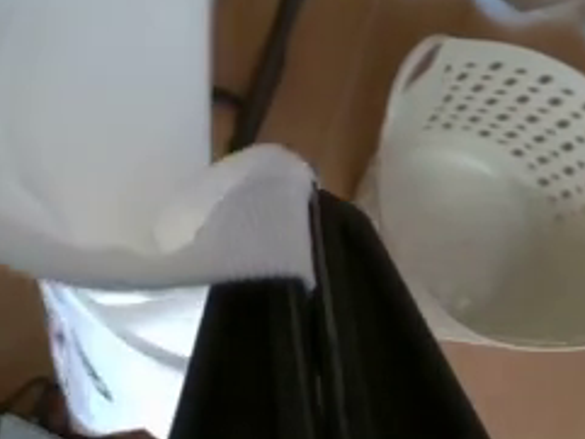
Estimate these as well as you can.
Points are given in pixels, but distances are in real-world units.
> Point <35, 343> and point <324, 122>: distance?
0.58 m
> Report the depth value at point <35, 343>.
1.17 m
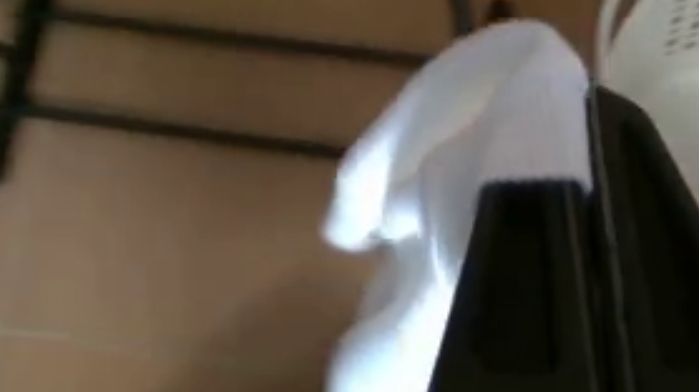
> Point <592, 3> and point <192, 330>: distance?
0.79 m
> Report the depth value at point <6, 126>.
1.40 m
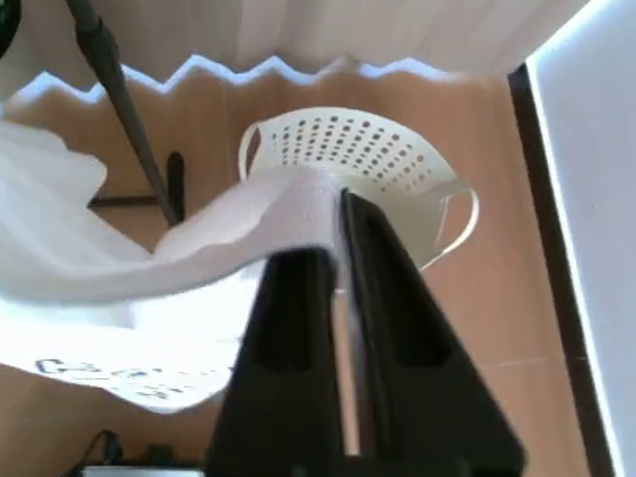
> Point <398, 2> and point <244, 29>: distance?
0.35 m
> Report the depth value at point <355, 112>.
1.07 m
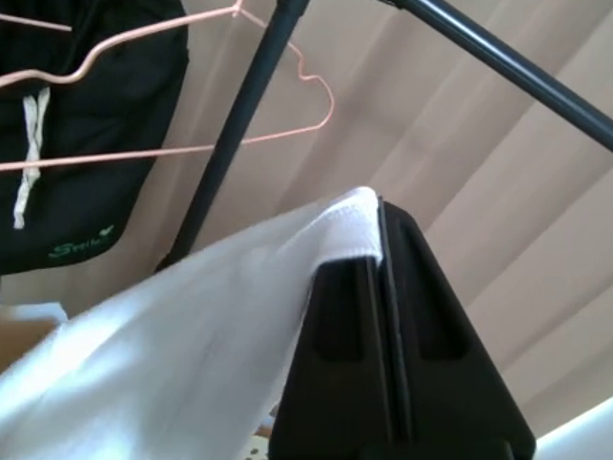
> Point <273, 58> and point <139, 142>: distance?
0.29 m
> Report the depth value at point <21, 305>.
1.26 m
